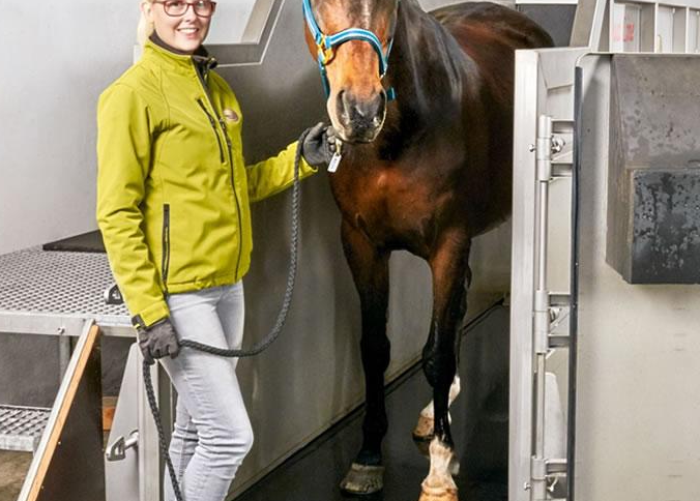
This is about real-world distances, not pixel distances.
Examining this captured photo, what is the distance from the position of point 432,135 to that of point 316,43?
0.50 m

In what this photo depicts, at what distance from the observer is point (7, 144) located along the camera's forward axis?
4230mm

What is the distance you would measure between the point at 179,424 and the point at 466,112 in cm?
113

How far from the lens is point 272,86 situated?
349cm

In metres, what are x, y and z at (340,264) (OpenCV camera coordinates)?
(-0.03, 0.05, 4.18)

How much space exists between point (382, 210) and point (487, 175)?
0.37m

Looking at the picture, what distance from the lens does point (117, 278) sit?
2.61 metres

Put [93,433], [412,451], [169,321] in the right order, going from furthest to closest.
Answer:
[412,451], [93,433], [169,321]

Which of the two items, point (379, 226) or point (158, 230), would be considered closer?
point (158, 230)

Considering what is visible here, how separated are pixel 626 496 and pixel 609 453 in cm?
11

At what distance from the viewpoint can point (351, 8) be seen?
107 inches

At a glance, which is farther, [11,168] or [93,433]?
[11,168]

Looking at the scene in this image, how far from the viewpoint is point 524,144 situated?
278cm

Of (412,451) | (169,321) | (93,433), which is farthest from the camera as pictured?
(412,451)

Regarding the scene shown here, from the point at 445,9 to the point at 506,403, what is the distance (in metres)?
1.37

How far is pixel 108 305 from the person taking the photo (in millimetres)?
3351

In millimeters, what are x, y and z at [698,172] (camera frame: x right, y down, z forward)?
(691, -155, 2486)

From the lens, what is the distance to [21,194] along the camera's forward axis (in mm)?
4321

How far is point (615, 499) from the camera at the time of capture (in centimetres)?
277

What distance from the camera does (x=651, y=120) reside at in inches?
101

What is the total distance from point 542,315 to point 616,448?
0.33m

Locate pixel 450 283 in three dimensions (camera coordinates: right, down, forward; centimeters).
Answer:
(27, 9, 335)

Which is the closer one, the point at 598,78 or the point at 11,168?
the point at 598,78
